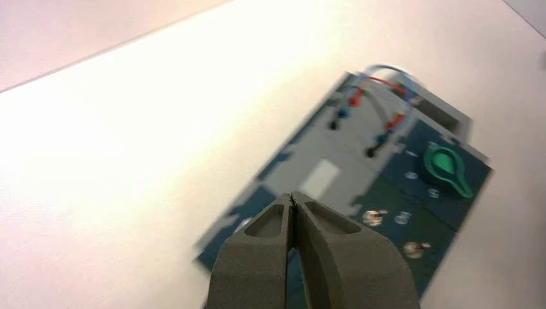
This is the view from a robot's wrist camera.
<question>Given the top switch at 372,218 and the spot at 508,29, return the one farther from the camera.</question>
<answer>The spot at 508,29</answer>
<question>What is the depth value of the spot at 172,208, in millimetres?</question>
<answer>About 373 mm</answer>
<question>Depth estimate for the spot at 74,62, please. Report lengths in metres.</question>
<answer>About 0.449 m</answer>
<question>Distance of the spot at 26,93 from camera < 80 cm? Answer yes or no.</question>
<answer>Yes</answer>
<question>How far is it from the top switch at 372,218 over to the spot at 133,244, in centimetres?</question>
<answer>About 29.7 cm</answer>
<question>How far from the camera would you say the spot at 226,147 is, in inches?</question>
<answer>About 16.0 in</answer>
